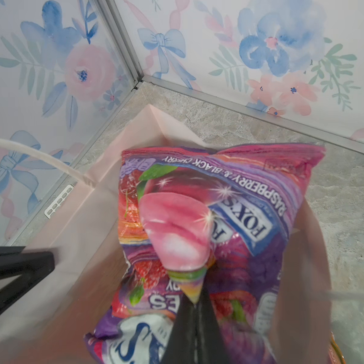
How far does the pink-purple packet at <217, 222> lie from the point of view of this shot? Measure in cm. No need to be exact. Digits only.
8
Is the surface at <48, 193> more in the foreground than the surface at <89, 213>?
no
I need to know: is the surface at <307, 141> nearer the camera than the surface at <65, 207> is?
no
